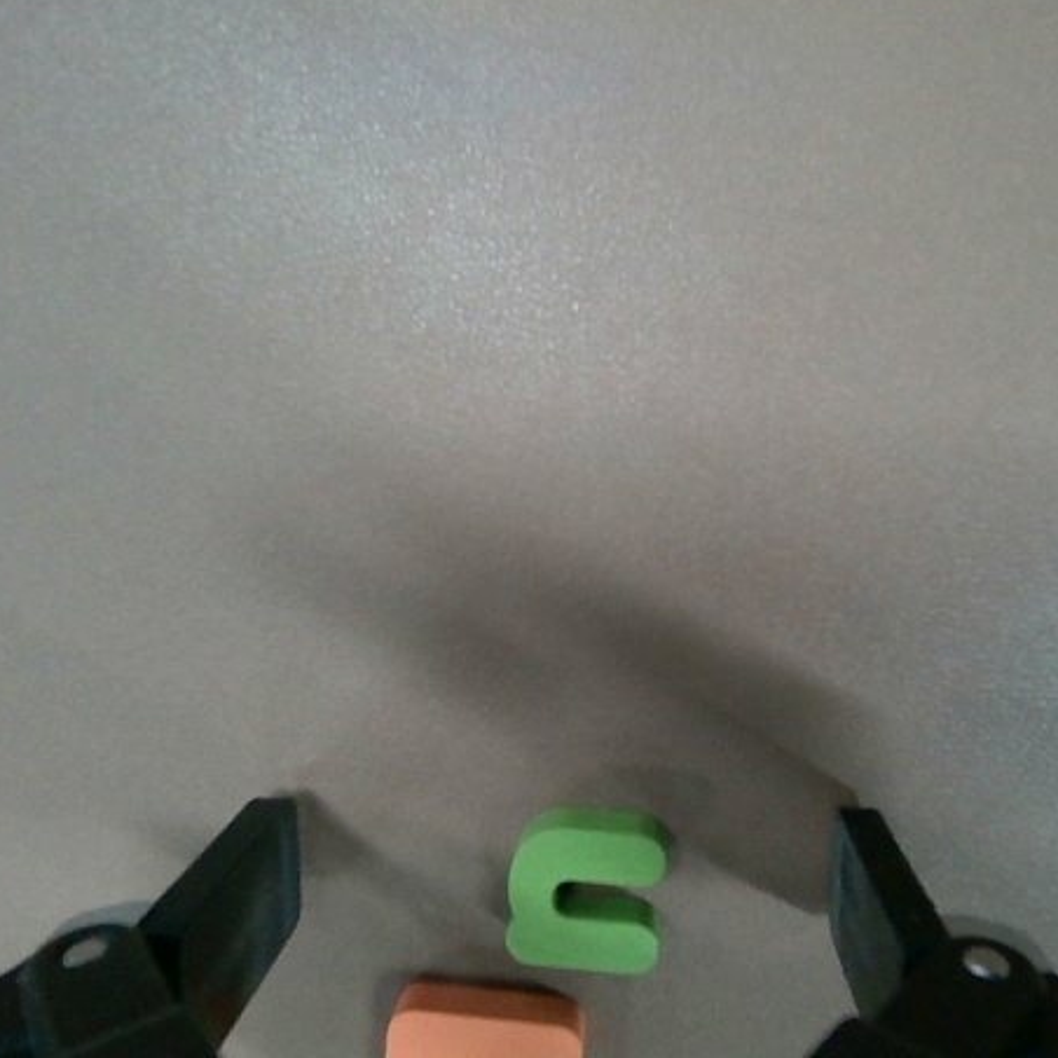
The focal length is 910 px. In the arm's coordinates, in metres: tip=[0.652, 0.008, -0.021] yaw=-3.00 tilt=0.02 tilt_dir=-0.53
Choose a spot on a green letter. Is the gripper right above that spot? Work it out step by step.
Green letter: pixel (586, 890)
Going straight down, the gripper lands at: (566, 849)
Error right in the picture ≈ 0.004 m
Error up in the picture ≈ 0.000 m
Picture right, in the arm's axes = (cos(yaw), sin(yaw)) = (cos(-3.00), sin(-3.00)) = (-0.990, -0.141)
Picture up, in the arm's axes = (-sin(yaw), cos(yaw)) = (0.141, -0.990)
Move = error right * picture right + error up * picture up = 0.004 * (-0.990, -0.141) + 0.000 * (0.141, -0.990) = (-0.004, -0.001) m
Goal = tip + move = (0.652, 0.008) + (-0.004, -0.001) = (0.648, 0.007) m
Length of the move = sqrt((-0.004)^2 + (-0.001)^2) = 0.004 m
Lined up (within 0.02 m)? 0.004 < 0.02, so yes
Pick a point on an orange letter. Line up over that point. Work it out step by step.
Orange letter: pixel (488, 1021)
Going straight down, the gripper lands at: (566, 849)
Error right in the picture ≈ -0.012 m
Error up in the picture ≈ -0.019 m
Picture right, in the arm's axes = (cos(yaw), sin(yaw)) = (cos(-3.00), sin(-3.00)) = (-0.990, -0.141)
Picture up, in the arm's axes = (-sin(yaw), cos(yaw)) = (0.141, -0.990)
Move = error right * picture right + error up * picture up = -0.012 * (-0.990, -0.141) + (-0.019) * (0.141, -0.990) = (0.009, 0.021) m
Goal = tip + move = (0.652, 0.008) + (0.009, 0.021) = (0.661, 0.029) m
Length of the move = sqrt(0.009^2 + 0.021^2) = 0.023 m
Already lined up (within 0.02 m)? 0.023 >= 0.02, so no
